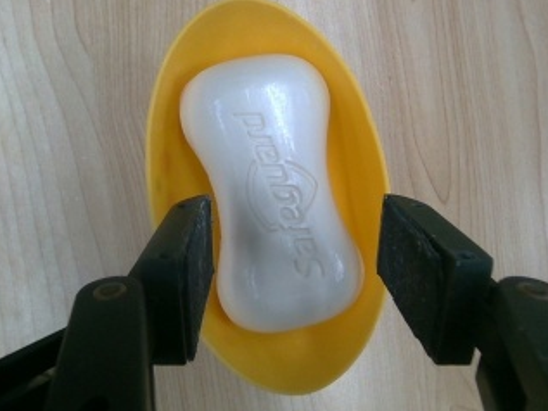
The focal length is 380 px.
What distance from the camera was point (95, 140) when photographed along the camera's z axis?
0.555 ft

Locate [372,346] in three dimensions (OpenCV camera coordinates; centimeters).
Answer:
(4.7, 6.7, 17.9)

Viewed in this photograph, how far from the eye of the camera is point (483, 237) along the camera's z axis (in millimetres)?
183

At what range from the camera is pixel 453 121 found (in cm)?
18.2

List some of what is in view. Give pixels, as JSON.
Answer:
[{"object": "glossy white waisted soap bar", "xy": [277, 197]}, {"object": "bright yellow oval plastic dish", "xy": [165, 111]}]

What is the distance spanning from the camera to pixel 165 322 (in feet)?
0.233

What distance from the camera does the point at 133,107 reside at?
17.0cm

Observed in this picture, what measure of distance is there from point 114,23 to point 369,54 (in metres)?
0.119

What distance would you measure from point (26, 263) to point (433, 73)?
0.209m

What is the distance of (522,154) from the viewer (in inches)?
7.28

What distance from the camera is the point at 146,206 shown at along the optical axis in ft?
0.561

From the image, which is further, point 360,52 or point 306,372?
point 360,52

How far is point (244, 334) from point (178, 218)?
0.156 ft

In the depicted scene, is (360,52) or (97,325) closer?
(97,325)

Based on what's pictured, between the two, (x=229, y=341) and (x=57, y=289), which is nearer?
(x=229, y=341)

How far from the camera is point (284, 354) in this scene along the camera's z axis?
12.8 cm

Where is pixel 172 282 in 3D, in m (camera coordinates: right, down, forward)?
(-0.019, 0.014, 0.069)

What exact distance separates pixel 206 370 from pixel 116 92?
0.135 m
